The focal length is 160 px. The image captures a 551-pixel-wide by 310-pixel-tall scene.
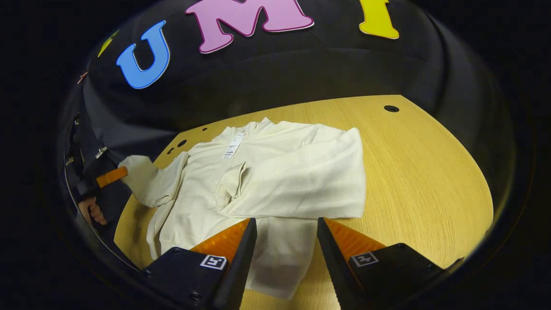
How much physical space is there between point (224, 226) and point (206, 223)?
43 mm

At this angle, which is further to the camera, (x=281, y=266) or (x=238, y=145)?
(x=238, y=145)

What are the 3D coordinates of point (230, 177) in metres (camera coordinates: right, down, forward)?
(-0.087, 0.048, 0.283)

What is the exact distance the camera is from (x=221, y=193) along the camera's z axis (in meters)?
0.267

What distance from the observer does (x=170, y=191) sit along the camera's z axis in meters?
0.319

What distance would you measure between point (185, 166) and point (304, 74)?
0.512 meters

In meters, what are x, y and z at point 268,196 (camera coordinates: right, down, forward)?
(-0.012, 0.079, 0.248)

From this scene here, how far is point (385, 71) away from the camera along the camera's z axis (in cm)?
37.8

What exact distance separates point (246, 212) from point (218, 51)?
1.703 feet

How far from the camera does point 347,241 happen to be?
0.089 meters

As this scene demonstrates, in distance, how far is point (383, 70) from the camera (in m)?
0.377

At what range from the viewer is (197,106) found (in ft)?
1.837

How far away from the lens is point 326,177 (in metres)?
0.240

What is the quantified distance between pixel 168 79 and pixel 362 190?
71.5cm

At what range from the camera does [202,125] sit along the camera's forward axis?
2.157 ft

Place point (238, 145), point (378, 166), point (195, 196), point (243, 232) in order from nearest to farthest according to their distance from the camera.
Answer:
point (243, 232), point (378, 166), point (195, 196), point (238, 145)

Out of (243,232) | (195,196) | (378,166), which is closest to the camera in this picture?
(243,232)

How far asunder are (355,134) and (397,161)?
0.114 m

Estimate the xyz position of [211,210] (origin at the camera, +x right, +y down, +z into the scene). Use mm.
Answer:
(-129, 126, 270)

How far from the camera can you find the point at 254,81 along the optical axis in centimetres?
47.2

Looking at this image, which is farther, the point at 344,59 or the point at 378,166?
the point at 344,59

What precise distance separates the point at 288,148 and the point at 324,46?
0.386 metres

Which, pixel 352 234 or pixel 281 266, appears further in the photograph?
pixel 281 266
